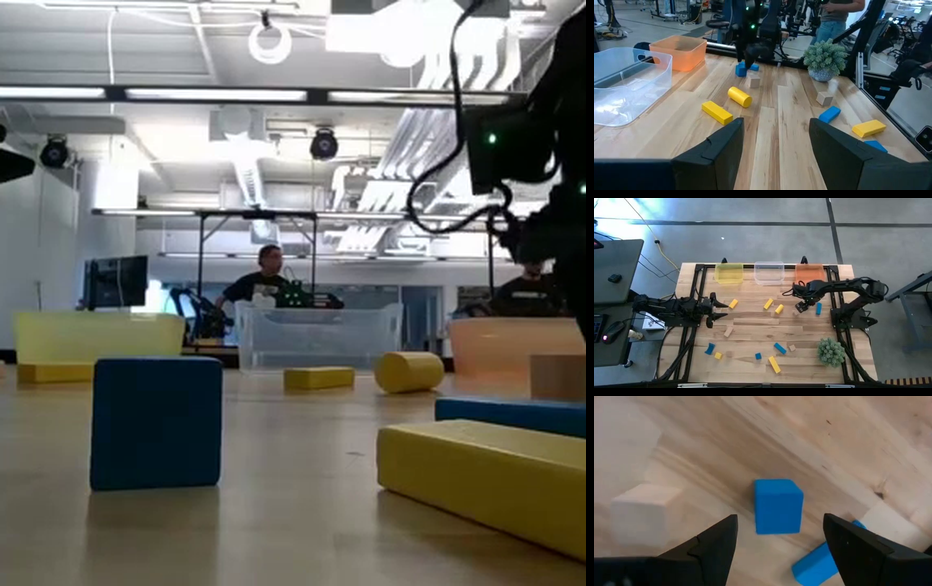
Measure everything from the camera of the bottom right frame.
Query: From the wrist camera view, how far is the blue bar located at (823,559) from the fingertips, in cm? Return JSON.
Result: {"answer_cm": 7.0}
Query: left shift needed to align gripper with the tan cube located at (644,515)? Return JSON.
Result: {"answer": true}
